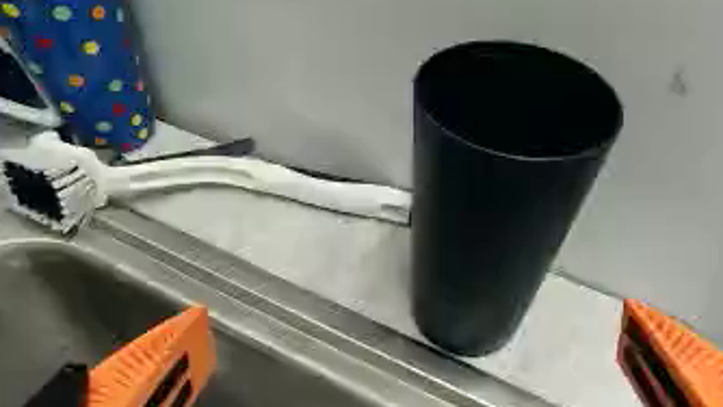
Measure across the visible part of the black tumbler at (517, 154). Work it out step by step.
Actual span ≈ 15.9 cm
Endpoints: (514, 331), (519, 45)
Span in pixels = sqrt((519 - 514)^2 + (331 - 45)^2) = 286 px
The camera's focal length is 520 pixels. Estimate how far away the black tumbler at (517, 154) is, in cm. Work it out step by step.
Depth = focal length * actual span / span in pixels = 520 * 15.9 / 286 = 28.9 cm
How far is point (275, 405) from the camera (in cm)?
36.4
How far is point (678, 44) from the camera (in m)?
0.24
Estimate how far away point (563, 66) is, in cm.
24.4
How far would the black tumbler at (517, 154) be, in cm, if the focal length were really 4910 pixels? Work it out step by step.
Depth = focal length * actual span / span in pixels = 4910 * 15.9 / 286 = 273.0 cm
